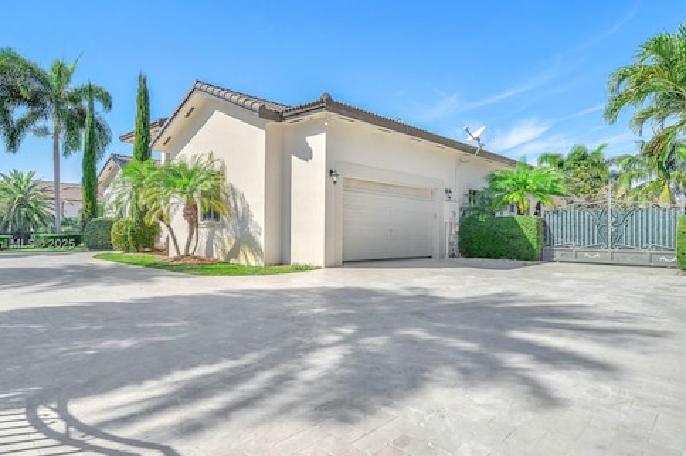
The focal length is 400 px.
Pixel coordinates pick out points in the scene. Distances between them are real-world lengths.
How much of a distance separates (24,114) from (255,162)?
63.1 feet

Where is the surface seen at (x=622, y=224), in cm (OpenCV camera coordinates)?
(994, -11, 1403)

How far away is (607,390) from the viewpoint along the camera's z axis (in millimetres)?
3231

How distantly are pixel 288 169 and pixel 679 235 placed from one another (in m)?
11.7

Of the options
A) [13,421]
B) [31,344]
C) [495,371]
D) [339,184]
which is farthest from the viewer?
[339,184]

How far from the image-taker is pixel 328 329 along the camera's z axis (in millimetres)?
5249

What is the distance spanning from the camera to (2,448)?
245 cm

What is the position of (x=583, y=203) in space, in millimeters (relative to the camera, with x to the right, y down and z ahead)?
(9583, -973, 15806)

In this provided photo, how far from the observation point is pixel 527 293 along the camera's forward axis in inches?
308

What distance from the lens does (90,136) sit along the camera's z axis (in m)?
24.8

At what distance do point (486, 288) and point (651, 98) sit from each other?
8.95 m

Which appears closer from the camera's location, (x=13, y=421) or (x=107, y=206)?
(x=13, y=421)

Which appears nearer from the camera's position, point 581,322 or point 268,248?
point 581,322

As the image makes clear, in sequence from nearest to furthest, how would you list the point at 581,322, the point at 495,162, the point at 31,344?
the point at 31,344, the point at 581,322, the point at 495,162

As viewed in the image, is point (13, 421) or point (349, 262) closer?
point (13, 421)

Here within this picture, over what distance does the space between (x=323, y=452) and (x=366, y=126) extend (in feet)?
39.3

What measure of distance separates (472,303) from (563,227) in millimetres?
10728

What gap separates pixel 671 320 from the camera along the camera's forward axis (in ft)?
18.4

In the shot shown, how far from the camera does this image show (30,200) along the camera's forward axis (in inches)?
1361

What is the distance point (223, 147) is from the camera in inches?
566

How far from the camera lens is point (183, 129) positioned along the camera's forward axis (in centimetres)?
1661

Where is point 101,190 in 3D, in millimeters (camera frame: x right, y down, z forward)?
(-19384, -2977, 32390)

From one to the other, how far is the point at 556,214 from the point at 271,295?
41.6ft
